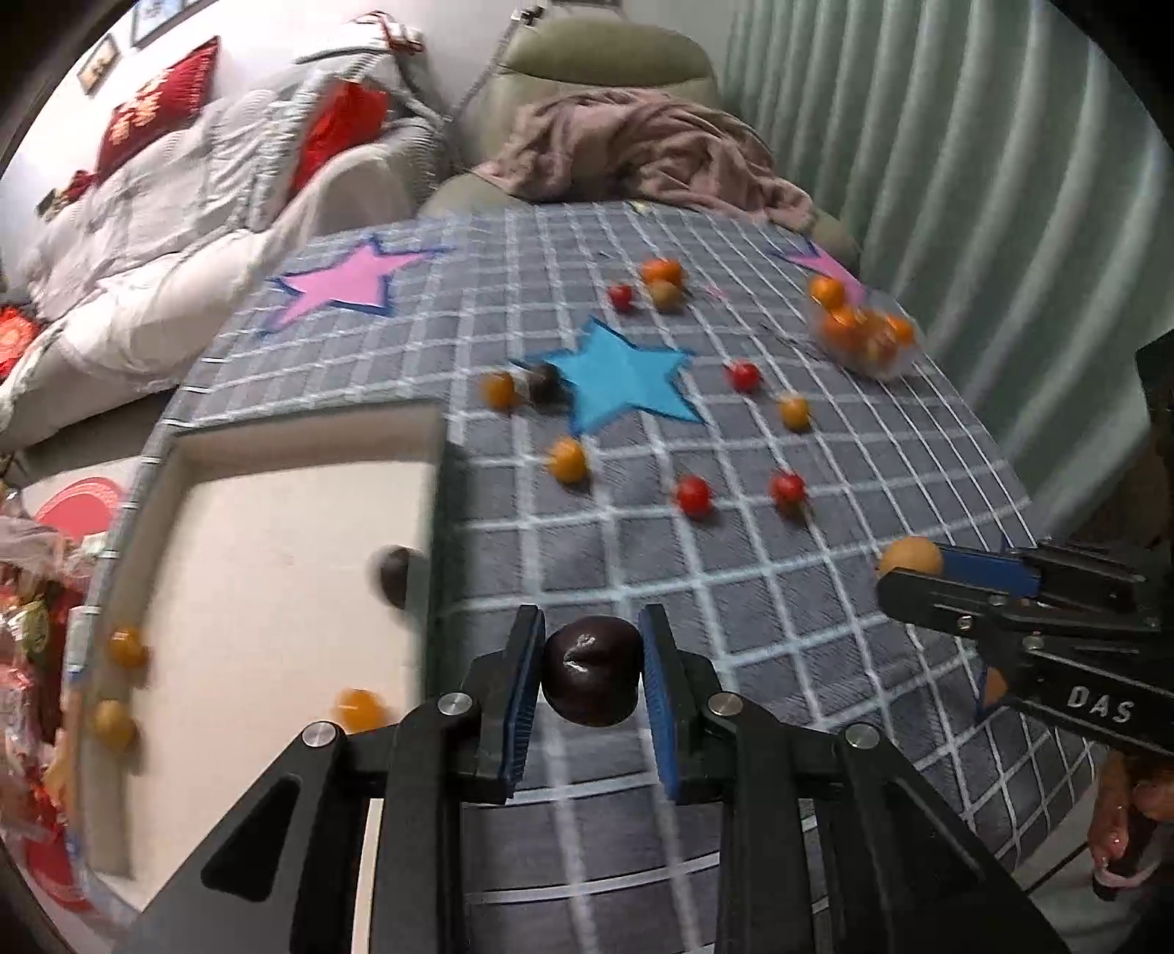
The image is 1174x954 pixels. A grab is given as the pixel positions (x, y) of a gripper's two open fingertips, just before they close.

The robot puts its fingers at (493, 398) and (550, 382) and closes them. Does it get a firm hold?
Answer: No

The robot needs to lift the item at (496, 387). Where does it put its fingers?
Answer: [[517, 373], [530, 413]]

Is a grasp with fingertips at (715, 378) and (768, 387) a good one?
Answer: Yes

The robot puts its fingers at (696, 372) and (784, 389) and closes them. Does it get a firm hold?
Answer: Yes

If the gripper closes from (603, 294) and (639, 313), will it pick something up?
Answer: Yes

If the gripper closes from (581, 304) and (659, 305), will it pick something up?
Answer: No

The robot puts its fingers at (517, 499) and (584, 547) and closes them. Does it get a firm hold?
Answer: No

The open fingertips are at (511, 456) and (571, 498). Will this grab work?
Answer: No

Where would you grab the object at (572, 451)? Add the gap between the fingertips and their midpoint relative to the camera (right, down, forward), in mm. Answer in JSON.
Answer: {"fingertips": [[531, 467], [607, 470]], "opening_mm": 41, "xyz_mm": [-12, -18, 242]}

